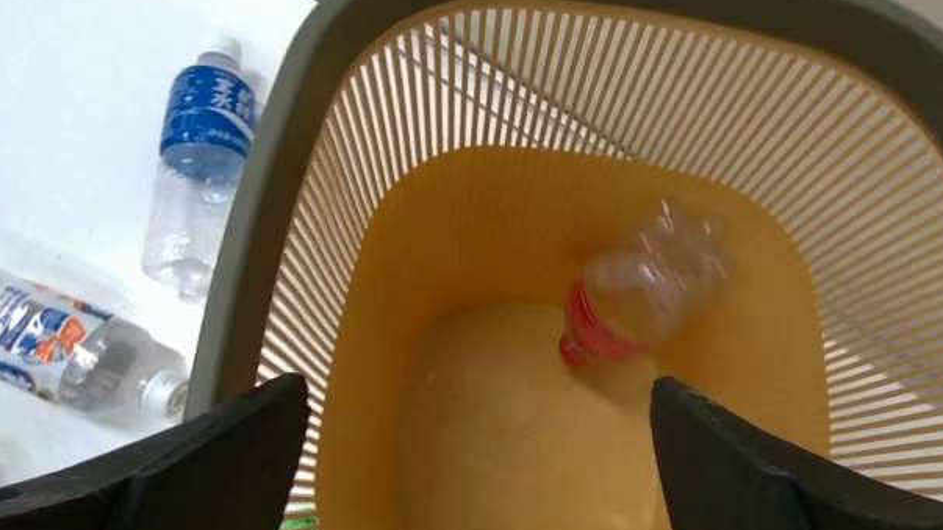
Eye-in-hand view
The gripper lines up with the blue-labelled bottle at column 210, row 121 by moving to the left.
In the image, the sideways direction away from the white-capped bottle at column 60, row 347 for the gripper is right.
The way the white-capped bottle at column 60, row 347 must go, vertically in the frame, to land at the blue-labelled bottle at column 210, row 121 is up.
